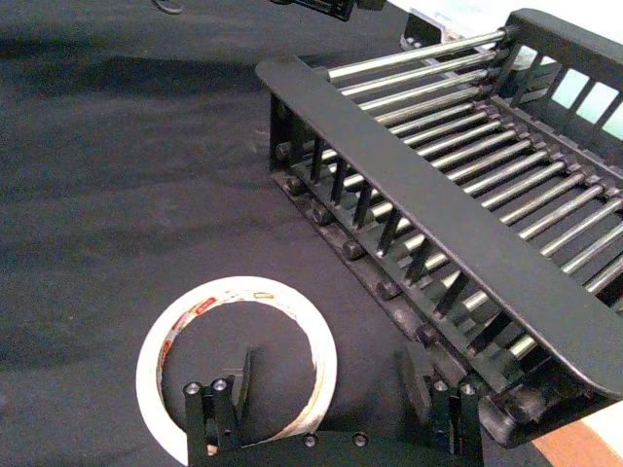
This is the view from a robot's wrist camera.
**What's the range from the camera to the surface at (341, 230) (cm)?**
24.2 cm

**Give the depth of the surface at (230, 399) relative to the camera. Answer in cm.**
15.0 cm

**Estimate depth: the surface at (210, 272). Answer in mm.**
221 mm

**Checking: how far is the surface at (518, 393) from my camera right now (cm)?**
15.6 cm

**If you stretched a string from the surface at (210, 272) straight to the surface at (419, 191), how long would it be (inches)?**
5.1 in

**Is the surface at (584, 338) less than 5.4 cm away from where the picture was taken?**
No

